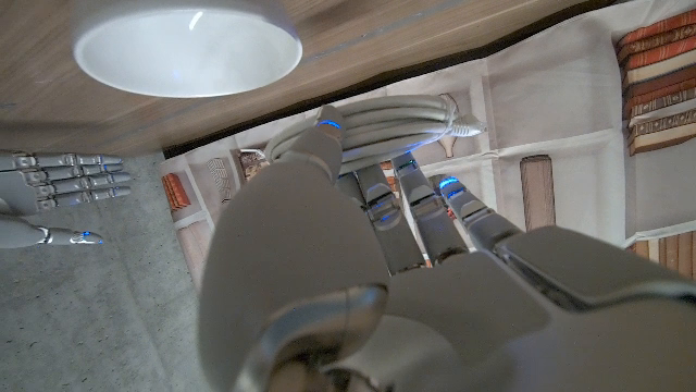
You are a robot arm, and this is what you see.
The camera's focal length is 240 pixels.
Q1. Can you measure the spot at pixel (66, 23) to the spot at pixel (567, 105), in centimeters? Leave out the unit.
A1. 67.8

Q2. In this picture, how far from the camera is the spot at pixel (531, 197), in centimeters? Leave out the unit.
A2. 50.8

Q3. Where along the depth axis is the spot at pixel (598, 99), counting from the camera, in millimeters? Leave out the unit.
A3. 421

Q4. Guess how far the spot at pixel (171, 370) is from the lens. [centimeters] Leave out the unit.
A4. 86.8

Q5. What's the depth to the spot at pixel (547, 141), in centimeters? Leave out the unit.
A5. 47.1

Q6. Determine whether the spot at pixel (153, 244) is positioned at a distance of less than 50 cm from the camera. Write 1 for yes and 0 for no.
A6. 0

